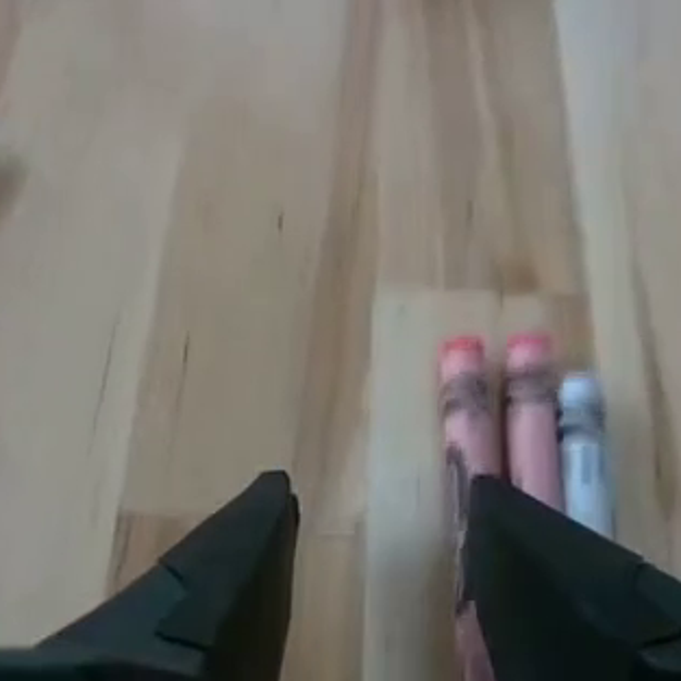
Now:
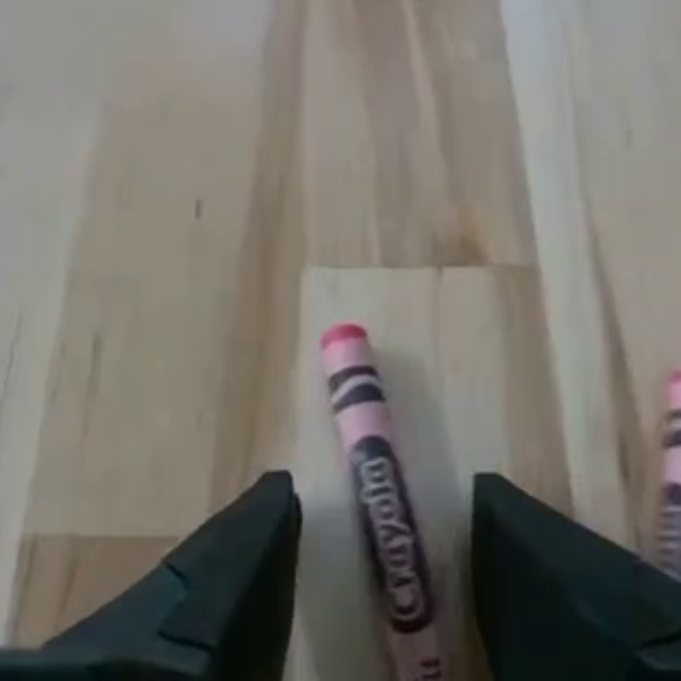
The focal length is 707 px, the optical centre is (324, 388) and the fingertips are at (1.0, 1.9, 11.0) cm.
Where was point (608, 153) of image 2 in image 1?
[653, 197]
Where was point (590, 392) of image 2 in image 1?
[631, 414]
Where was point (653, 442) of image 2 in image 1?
out of view
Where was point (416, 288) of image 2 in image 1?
[478, 309]
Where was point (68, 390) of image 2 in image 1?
[160, 386]
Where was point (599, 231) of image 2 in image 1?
[642, 268]
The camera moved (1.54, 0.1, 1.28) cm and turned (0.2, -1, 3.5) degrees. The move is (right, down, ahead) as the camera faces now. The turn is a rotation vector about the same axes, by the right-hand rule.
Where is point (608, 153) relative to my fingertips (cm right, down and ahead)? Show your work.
Match in image 1: (653, 197)
Lens distortion: small
Without the rotation = (653, 197) rotated by (-0.2, 1, -3.5) degrees = (655, 178)
Disparity in x = 655 - 608 = 47 px
Pixels from centre = 655 - 324 = 331 px
Depth = (focal length × move right - pixels from centre × move ahead) / disparity = (707 × 1.54 - 331 × 1.28) / 47 = (1088.78 - 423.68) / 47 = 665.1 / 47 = 14.2 cm
Right of the camera = (x - centre x) × depth / focal length = (608 - 324) × 14.2 / 707 = 5.7 cm
Down from the camera = (y - centre y) × depth / focal length = (153 - 388) × 14.2 / 707 = -4.7 cm
Offset = (right, down, depth) - fingertips = (5.7, -4.7, 14.2) - (1.0, 1.9, 11.0) = (4.7, -6.6, 3.2) cm
Between the fingers? no
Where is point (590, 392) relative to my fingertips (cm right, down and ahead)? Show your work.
Match in image 1: (631, 414)
Lens distortion: small
Without the rotation = (631, 414) rotated by (-0.2, 1, -3.5) degrees = (647, 397)
Disparity in x = 647 - 590 = 57 px
Pixels from centre = 647 - 324 = 323 px
Depth = (focal length × move right - pixels from centre × move ahead) / disparity = (707 × 1.54 - 323 × 1.28) / 57 = (1088.78 - 413.44) / 57 = 675.34 / 57 = 11.8 cm
Right of the camera = (x - centre x) × depth / focal length = (590 - 324) × 11.8 / 707 = 4.4 cm
Down from the camera = (y - centre y) × depth / focal length = (392 - 388) × 11.8 / 707 = 0.1 cm
Offset = (right, down, depth) - fingertips = (4.4, 0.1, 11.8) - (1.0, 1.9, 11.0) = (3.4, -1.8, 0.8) cm
Between the fingers? no
